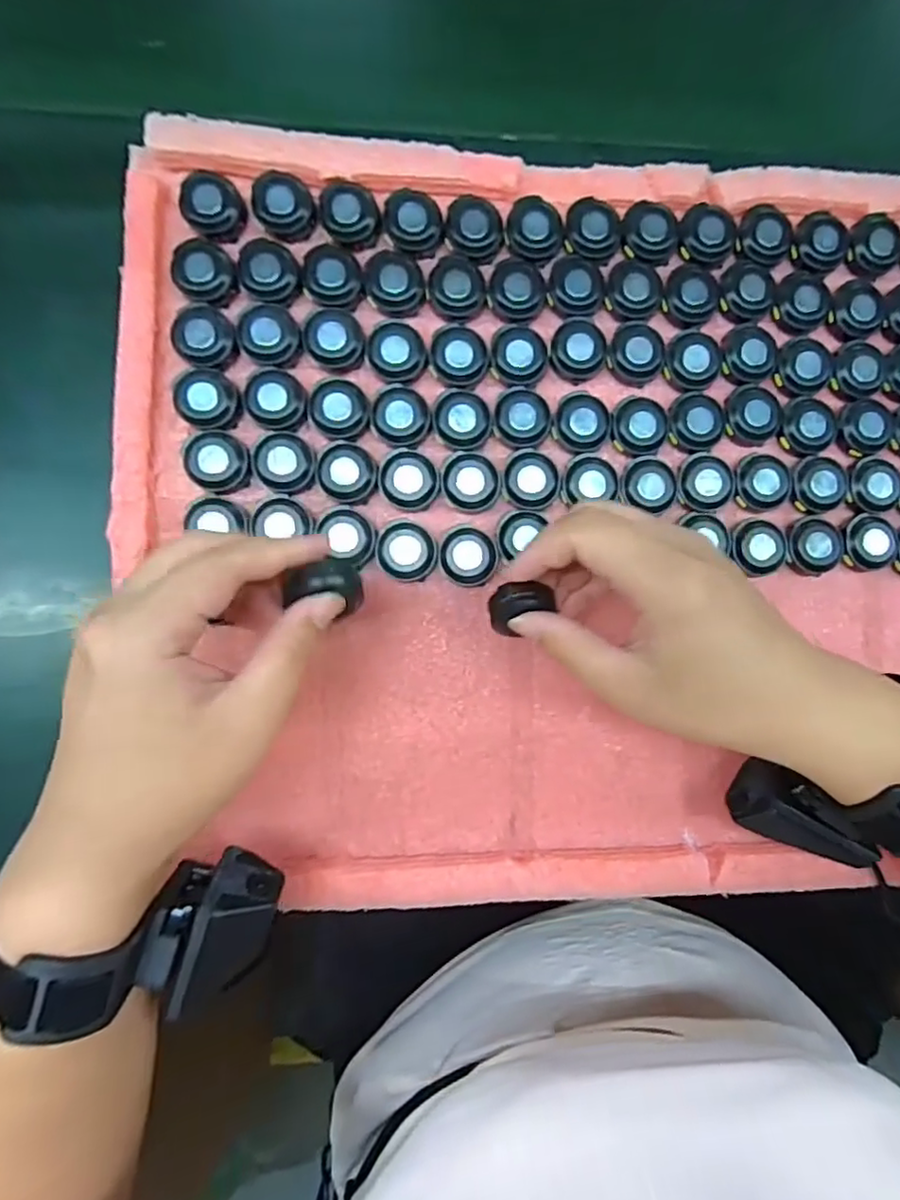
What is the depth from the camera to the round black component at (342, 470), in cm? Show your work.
Opposite edges: (316, 471), (376, 471)
Real size across the line of sight ≈ 3.0 cm
Apparent size = 376 − 316 = 60 px
Focal length ≈ 620 px
Distance = focal length × real size ÷ apparent size = 620 × 3.0 ÷ 60 = 31.0 cm
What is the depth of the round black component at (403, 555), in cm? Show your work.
Opposite edges: (376, 551), (436, 551)
Real size across the line of sight ≈ 3.0 cm
Apparent size = 436 − 376 = 60 px
Distance = focal length × real size ÷ apparent size = 620 × 3.0 ÷ 60 = 31.0 cm
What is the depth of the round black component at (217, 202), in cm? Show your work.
Opposite edges: (211, 172), (211, 240)
Real size across the line of sight ≈ 3.3 cm
Apparent size = 240 − 172 = 68 px
Distance = focal length × real size ÷ apparent size = 620 × 3.3 ÷ 68 = 30.1 cm
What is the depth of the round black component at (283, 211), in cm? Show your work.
Opposite edges: (283, 172), (283, 241)
Real size across the line of sight ≈ 3.4 cm
Apparent size = 241 − 172 = 69 px
Distance = focal length × real size ÷ apparent size = 620 × 3.4 ÷ 69 = 30.6 cm
